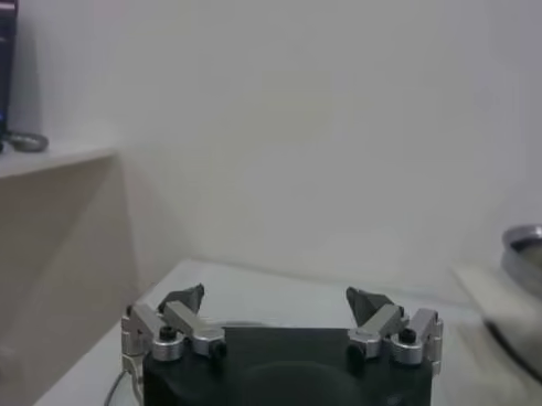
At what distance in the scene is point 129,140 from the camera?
0.70 m

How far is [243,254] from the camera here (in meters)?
0.71

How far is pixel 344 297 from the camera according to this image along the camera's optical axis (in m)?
0.63

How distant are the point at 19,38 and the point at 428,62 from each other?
752mm

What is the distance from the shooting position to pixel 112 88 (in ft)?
2.24

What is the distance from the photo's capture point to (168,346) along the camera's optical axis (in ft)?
0.46

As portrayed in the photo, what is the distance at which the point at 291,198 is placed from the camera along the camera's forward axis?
66.5cm

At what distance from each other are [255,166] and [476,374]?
0.47 m

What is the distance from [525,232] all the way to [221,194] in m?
0.48

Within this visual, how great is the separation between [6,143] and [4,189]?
0.830 ft

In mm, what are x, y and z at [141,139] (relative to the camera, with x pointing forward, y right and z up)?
(695, -249, 122)

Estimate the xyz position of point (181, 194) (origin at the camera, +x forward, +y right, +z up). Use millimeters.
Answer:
(707, -175, 16)

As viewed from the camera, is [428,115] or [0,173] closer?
[0,173]

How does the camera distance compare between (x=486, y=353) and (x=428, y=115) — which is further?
(x=428, y=115)

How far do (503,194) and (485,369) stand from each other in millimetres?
397

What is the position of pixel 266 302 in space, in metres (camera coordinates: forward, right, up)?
(0.594, -0.007, -0.163)

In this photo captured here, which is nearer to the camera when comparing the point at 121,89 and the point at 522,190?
the point at 522,190

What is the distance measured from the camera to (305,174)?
65.1cm

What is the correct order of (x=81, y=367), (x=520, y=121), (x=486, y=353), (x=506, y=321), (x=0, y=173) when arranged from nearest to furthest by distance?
(x=506, y=321), (x=486, y=353), (x=81, y=367), (x=0, y=173), (x=520, y=121)

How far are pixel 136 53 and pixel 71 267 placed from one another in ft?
1.59

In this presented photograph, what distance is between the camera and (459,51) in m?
0.56

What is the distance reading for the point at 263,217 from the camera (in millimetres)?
685

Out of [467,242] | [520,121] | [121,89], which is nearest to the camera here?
[520,121]
